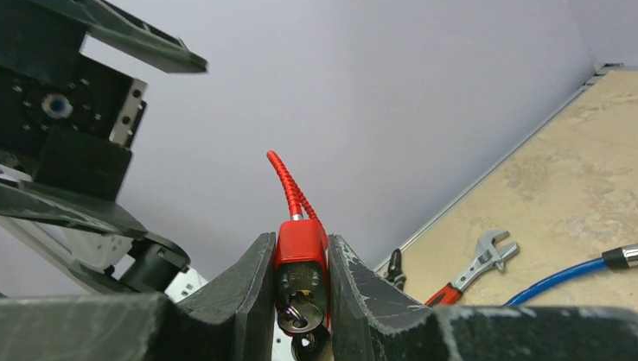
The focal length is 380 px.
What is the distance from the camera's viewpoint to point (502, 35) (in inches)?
29.46

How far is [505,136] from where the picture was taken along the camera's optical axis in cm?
81.1

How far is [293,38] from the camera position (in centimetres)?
65.8

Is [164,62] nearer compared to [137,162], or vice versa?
[164,62]

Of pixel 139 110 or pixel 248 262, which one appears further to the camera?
pixel 139 110

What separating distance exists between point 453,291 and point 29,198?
553 millimetres

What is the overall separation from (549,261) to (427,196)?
299 millimetres

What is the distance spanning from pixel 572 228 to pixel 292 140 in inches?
18.43

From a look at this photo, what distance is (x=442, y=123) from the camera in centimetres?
76.9

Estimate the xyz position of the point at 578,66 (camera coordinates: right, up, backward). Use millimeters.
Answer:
(553, 243, -807)

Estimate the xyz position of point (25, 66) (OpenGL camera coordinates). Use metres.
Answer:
(-0.166, 0.065, -0.206)

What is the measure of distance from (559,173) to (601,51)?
13.34 inches

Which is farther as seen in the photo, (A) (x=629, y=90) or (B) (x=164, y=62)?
(A) (x=629, y=90)

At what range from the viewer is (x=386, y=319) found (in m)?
0.067

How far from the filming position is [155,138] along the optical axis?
64.7cm

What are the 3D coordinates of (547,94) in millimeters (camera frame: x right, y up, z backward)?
(487, 184, -807)

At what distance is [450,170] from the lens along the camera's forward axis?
2.630 ft

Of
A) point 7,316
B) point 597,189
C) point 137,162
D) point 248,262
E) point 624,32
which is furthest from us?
point 624,32

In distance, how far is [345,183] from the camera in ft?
2.475

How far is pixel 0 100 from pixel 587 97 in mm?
889

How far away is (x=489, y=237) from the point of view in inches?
24.15

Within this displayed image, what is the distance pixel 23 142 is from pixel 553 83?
0.913 meters

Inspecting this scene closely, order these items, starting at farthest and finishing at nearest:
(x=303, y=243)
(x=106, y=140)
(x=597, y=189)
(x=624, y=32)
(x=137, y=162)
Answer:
(x=624, y=32) → (x=137, y=162) → (x=597, y=189) → (x=106, y=140) → (x=303, y=243)
